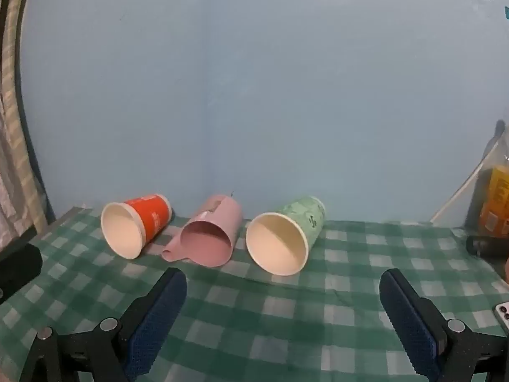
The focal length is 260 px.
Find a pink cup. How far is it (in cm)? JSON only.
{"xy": [207, 239], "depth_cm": 35.1}
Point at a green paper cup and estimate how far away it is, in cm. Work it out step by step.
Position in the image: (281, 237)
Endpoints: (278, 209), (302, 268)
Apparent size = √((302 − 278)² + (268 − 209)²) = 64 px
Actual size ≈ 8.1 cm
Distance = focal length × actual size / apparent size = 260 × 8.1 / 64 = 32.9 cm
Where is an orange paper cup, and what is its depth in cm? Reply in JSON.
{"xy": [135, 213], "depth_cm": 31.9}
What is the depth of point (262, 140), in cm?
39.8
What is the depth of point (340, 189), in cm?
42.6
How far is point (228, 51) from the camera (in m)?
0.34
